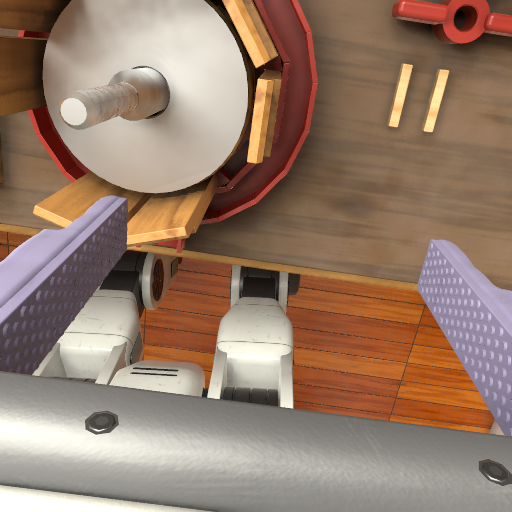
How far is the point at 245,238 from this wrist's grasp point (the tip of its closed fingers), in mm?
254

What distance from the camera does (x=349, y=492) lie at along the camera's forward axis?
0.211 ft

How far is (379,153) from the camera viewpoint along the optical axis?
424 millimetres

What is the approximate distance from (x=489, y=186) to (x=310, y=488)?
429mm

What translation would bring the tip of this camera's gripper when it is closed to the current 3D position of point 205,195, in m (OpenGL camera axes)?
(-0.044, 0.038, -0.131)

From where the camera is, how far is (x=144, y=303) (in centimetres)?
92.3

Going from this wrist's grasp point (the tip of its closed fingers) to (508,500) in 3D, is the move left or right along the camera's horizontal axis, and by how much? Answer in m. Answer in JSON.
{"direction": "right", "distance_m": 0.026}

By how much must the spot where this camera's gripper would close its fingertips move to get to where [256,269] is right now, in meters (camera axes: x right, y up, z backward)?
(-0.008, -0.031, -0.701)

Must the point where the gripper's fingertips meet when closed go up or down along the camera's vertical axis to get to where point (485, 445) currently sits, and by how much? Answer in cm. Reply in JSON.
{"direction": "down", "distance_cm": 3.5}

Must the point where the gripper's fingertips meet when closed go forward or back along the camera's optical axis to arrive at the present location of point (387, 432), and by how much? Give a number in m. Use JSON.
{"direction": "back", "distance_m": 0.132}

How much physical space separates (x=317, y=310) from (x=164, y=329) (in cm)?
48.5

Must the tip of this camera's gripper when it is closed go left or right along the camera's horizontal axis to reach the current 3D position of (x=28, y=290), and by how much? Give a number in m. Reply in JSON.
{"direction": "left", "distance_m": 0.067}

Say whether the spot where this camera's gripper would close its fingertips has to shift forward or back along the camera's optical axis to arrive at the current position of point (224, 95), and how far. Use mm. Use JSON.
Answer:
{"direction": "forward", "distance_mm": 97}

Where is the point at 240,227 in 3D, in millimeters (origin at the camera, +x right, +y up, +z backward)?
(-15, 27, -457)

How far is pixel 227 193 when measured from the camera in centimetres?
41.5

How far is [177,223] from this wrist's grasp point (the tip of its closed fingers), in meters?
0.089

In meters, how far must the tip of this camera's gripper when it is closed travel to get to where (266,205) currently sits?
0.243

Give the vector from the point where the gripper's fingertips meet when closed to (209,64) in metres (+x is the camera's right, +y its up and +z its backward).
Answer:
(-0.038, 0.114, -0.090)

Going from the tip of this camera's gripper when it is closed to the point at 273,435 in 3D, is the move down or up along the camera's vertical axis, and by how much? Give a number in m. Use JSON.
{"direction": "down", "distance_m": 0.032}

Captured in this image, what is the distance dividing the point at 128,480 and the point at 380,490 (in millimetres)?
34
